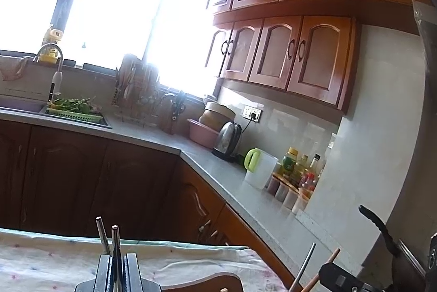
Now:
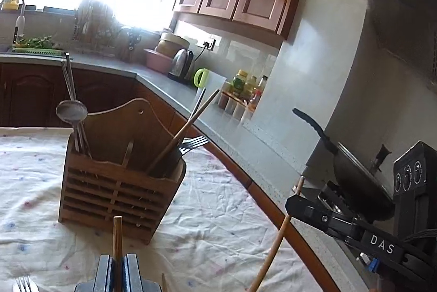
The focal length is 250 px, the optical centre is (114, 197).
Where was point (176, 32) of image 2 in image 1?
[221, 100]
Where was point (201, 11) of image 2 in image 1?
[251, 79]
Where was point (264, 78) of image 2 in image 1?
[317, 157]
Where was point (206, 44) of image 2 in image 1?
[252, 116]
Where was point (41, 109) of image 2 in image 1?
[72, 185]
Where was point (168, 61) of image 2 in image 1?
[214, 135]
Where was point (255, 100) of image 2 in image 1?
[308, 185]
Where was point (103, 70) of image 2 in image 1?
[145, 144]
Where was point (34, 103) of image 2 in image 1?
[66, 174]
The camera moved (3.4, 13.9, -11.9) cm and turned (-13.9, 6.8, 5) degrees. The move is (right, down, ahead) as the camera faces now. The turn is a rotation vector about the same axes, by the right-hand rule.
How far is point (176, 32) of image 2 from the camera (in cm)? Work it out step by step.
Same point in image 1: (221, 100)
Lens distortion: too large to triangulate
Depth ≈ 173.2 cm
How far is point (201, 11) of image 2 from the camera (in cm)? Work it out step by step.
Same point in image 1: (251, 79)
Lens distortion: too large to triangulate
Depth ≈ 105.9 cm
